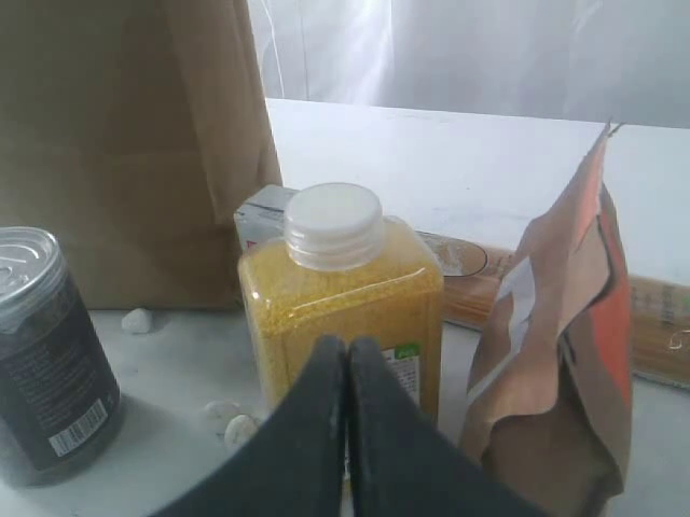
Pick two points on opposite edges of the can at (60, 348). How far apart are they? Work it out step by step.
True size: about 12.5 cm
Edges: (60, 248), (60, 473)
Size in the image = 473 - 248 = 225 px
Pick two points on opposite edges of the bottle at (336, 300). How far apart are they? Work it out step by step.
True size: about 8.4 cm
Edges: (243, 297), (441, 304)
Size in the image = sqrt((441 - 243)^2 + (304 - 297)^2) = 198 px
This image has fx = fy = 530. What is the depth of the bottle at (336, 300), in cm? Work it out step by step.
Distance from the camera = focal length * true size / size in the image = 530 * 8.4 / 198 = 22.5 cm
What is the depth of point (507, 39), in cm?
70.6
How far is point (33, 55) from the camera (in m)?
0.302
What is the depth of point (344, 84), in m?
0.848
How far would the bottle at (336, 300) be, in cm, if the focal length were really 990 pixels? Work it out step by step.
Distance from the camera = focal length * true size / size in the image = 990 * 8.4 / 198 = 42.0 cm
